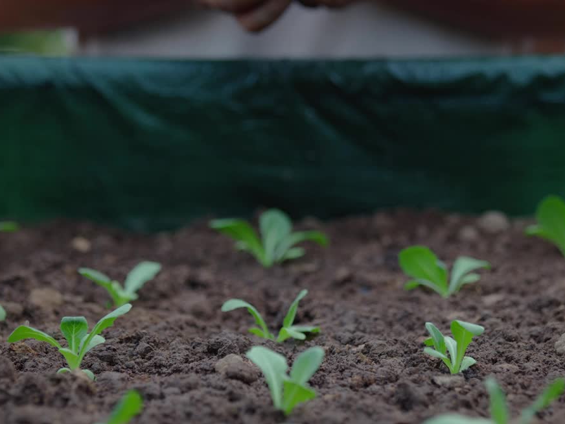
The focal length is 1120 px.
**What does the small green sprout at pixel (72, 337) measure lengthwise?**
2.8 in.

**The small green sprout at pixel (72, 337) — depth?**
24.9 in.

